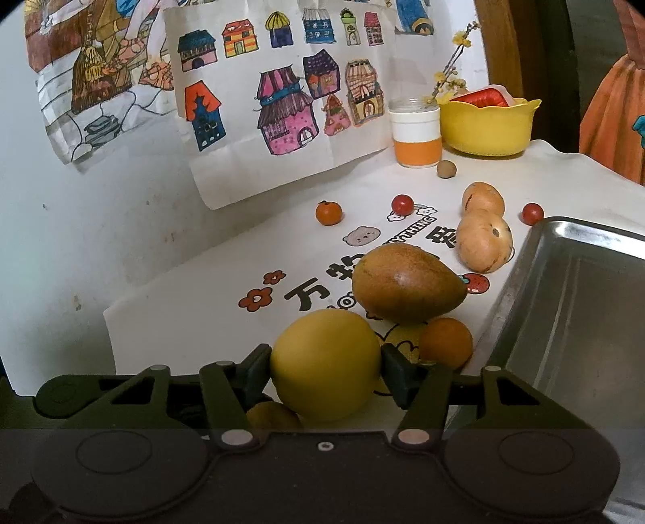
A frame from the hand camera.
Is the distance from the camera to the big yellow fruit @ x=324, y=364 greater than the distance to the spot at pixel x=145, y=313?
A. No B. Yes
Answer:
A
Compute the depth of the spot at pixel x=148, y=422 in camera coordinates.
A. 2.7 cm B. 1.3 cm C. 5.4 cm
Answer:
C
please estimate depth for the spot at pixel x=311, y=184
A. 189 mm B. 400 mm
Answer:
B
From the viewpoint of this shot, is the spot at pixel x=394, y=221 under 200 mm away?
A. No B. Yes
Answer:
A
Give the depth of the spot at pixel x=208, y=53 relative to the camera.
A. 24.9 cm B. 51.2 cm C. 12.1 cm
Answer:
A
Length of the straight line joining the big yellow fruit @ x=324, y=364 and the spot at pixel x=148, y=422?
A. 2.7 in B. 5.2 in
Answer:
A
